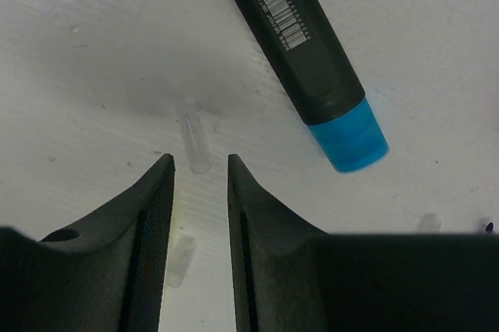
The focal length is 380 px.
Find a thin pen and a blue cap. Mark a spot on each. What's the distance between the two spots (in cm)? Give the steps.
Thin pen: pixel (194, 138), depth ~ 17.6 cm
Blue cap: pixel (350, 138), depth ~ 15.8 cm
Offset in the image plane ~ 6.6 cm
Depth offset = 17.6 - 15.8 = 1.8 cm
Distance = sqrt(offset in the image plane**2 + depth offset**2) = sqrt(6.6**2 + 1.8**2) = 6.8 cm
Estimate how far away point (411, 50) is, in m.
0.16
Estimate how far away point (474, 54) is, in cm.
15.7
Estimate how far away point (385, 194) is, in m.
0.20
